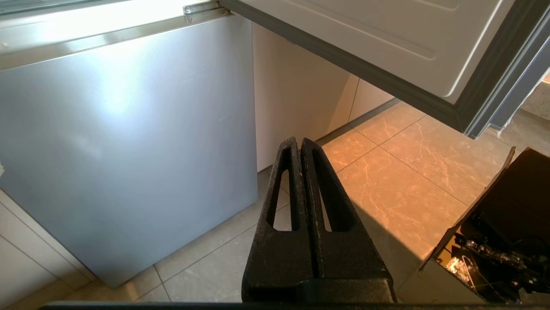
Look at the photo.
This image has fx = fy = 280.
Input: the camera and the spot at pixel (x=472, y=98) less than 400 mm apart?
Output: yes
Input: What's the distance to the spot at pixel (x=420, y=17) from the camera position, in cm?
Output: 31.2 cm
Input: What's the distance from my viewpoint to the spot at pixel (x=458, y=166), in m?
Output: 1.381 m
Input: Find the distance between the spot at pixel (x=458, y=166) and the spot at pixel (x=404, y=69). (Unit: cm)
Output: 127.9 cm
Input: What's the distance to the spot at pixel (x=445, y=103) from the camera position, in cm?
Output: 33.3 cm
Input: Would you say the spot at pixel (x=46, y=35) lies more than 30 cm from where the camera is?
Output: yes
